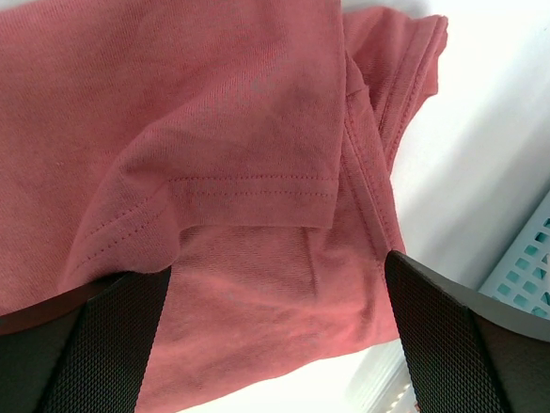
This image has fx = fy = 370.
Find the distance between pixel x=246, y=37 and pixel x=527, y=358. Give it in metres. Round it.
0.12 m.
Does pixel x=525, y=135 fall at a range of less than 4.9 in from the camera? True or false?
False.
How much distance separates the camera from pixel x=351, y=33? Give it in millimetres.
145 mm.
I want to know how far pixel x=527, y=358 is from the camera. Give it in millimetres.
61 mm.
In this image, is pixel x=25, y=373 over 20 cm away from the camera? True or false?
False.
